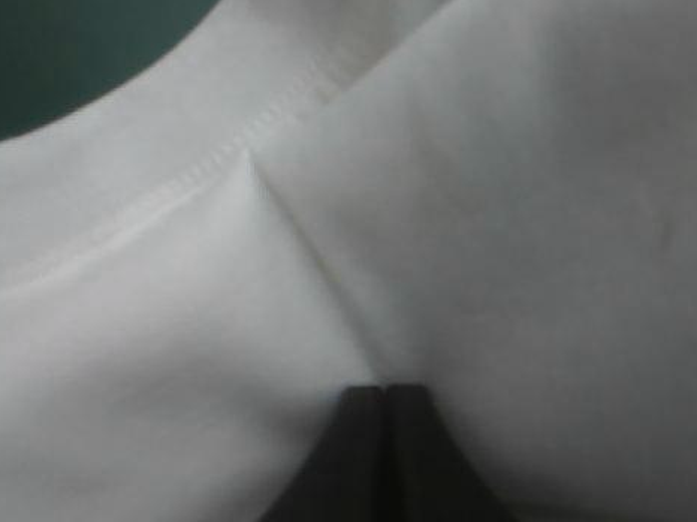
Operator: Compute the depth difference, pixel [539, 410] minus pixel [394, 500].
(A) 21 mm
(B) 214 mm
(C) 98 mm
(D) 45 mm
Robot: A
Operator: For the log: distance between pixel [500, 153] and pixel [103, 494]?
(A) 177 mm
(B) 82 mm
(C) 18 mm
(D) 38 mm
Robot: B
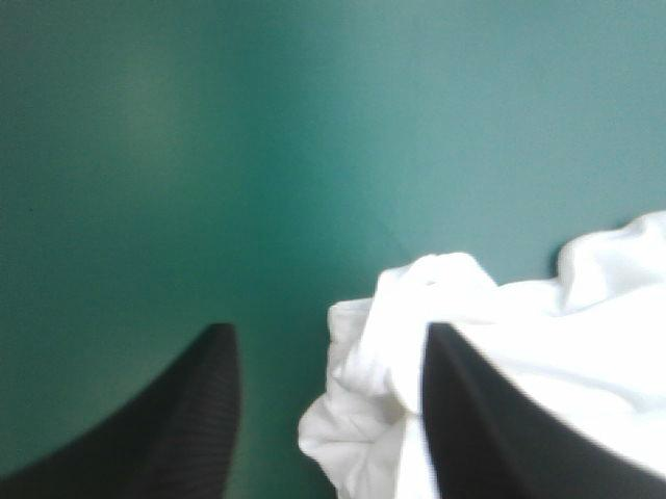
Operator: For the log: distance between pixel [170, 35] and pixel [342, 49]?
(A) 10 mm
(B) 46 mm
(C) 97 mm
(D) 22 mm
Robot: C
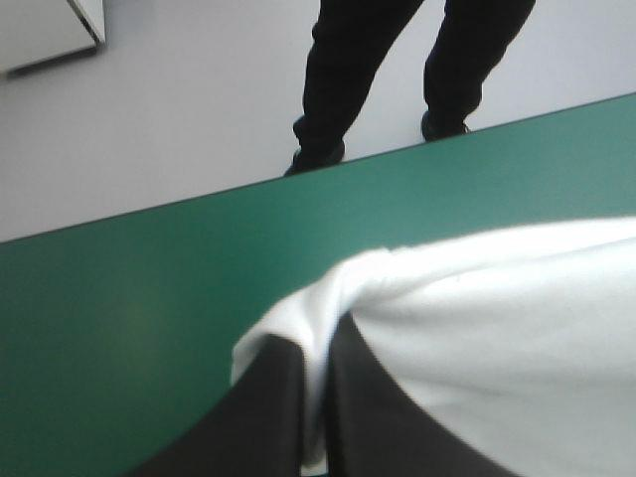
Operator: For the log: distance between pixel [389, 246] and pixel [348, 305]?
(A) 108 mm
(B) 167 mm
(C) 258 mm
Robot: C
